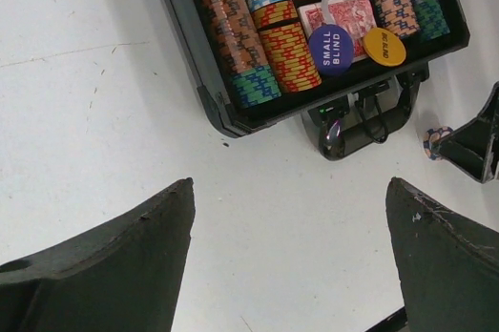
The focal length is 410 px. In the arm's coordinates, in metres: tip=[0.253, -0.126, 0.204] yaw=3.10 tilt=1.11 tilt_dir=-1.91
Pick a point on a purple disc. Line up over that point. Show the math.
Purple disc: at (331, 49)
Going straight down, the gripper lands at: (159, 194)
Offset right in the image ≈ 0.141 m
Offset up in the image ≈ 0.134 m
Image right, in the arm's axes = (cos(yaw), sin(yaw)) = (cos(3.10), sin(3.10)) = (-0.999, 0.042)
Image up, in the arm's axes = (-sin(yaw), cos(yaw)) = (-0.042, -0.999)
Move = offset right × image right + offset up × image up = 0.141 × (-0.999, 0.042) + 0.134 × (-0.042, -0.999) = (-0.146, -0.128) m
Goal = tip + move = (0.253, -0.126) + (-0.146, -0.128) = (0.107, -0.254) m
Length of the move = √((-0.146)² + (-0.128)²) = 0.194 m
Lined up before the move (within 0.02 m)? 0.194 ≥ 0.02, so no
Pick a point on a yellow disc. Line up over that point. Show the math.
Yellow disc: at (384, 47)
Going straight down, the gripper lands at: (159, 194)
Offset right in the image ≈ 0.202 m
Offset up in the image ≈ 0.147 m
Image right, in the arm's axes = (cos(yaw), sin(yaw)) = (cos(3.10), sin(3.10)) = (-0.999, 0.042)
Image up, in the arm's axes = (-sin(yaw), cos(yaw)) = (-0.042, -0.999)
Move = offset right × image right + offset up × image up = 0.202 × (-0.999, 0.042) + 0.147 × (-0.042, -0.999) = (-0.208, -0.138) m
Goal = tip + move = (0.253, -0.126) + (-0.208, -0.138) = (0.045, -0.264) m
Length of the move = √((-0.208)² + (-0.138)²) = 0.250 m
Lined up before the move (within 0.02 m)? 0.250 ≥ 0.02, so no
